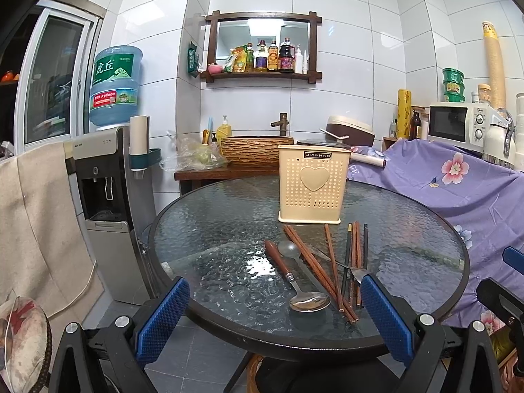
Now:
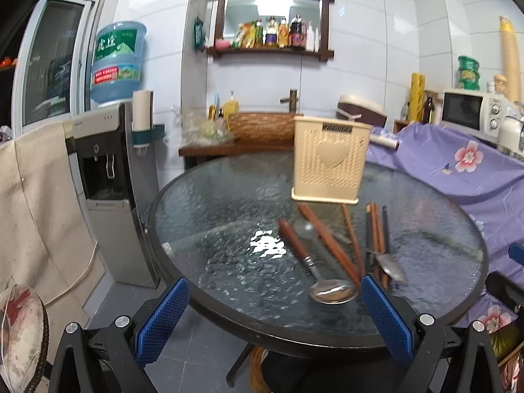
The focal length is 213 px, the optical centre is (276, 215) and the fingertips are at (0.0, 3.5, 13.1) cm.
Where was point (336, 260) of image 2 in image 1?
[315, 276]
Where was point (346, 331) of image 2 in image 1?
[323, 336]
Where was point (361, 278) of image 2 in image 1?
[336, 290]
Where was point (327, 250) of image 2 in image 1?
[308, 267]
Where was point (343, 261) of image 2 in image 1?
[321, 276]
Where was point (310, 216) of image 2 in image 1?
[294, 237]
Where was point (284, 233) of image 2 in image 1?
[269, 253]
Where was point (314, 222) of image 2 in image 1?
[297, 242]
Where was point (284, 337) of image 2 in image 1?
[267, 340]
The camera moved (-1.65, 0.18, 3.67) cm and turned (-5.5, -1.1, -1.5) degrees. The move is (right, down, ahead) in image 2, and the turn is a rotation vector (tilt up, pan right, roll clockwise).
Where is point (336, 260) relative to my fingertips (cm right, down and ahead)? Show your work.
In image 1: (315, 276)
Lens distortion: too large to triangulate
Depth by eye ≈ 25.2 cm
Right of the camera ≈ 7.5 cm
Down from the camera ≈ 5.6 cm
From the fingertips = (right, down, depth) − fingertips = (7.5, 5.6, 25.2) − (0.0, 3.5, 13.1) = (7.5, 2.1, 12.1) cm
Is that point where the fingertips would close? no
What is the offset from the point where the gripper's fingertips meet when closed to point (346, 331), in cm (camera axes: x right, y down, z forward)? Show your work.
In image 1: (323, 336)
Lens distortion: too large to triangulate
Depth by eye ≈ 16.8 cm
Right of the camera ≈ 6.5 cm
Down from the camera ≈ 10.7 cm
From the fingertips = (right, down, depth) − fingertips = (6.5, 10.7, 16.8) − (0.0, 3.5, 13.1) = (6.5, 7.2, 3.7) cm
Is that point where the fingertips would close? no
